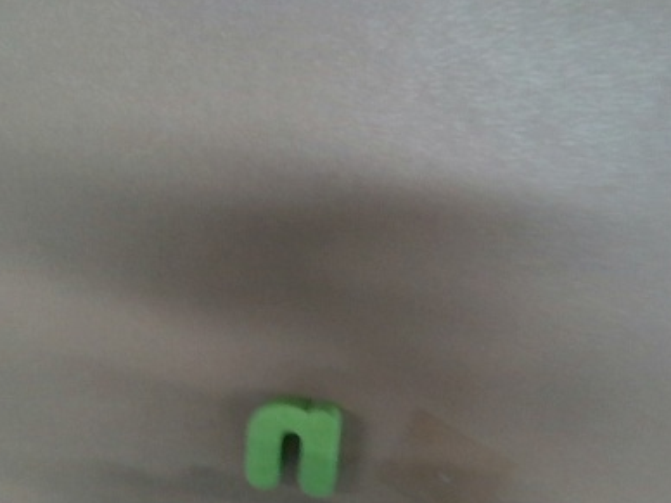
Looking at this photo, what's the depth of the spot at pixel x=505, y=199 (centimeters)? Around 16 cm
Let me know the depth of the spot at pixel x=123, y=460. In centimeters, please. Around 19 cm
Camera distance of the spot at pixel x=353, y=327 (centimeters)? Around 17 cm
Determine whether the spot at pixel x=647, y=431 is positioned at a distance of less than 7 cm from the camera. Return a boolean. False
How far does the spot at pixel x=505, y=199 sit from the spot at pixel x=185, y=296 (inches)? Around 3 in
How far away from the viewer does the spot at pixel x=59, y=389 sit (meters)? Around 0.19 m
